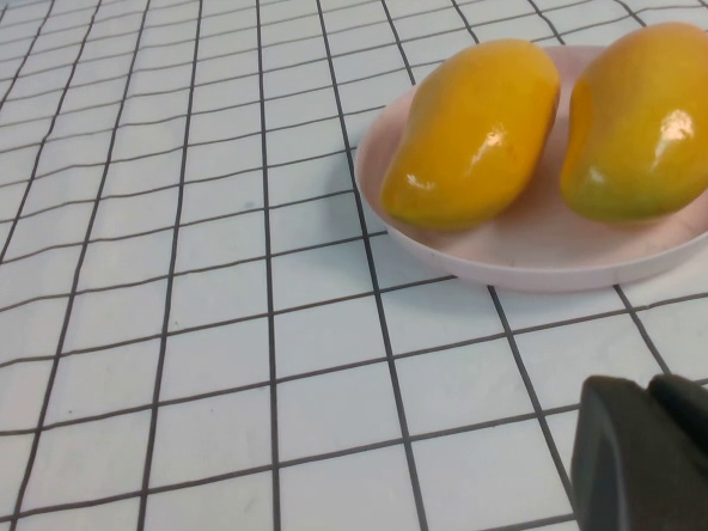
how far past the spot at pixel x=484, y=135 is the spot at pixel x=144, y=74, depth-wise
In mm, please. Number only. 217
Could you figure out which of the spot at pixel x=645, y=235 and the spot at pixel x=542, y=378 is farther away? spot at pixel x=645, y=235
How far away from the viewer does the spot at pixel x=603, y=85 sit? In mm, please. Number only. 303
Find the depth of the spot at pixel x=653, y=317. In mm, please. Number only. 277
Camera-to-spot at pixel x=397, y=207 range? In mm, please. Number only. 311
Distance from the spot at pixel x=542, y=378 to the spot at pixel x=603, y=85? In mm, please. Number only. 127
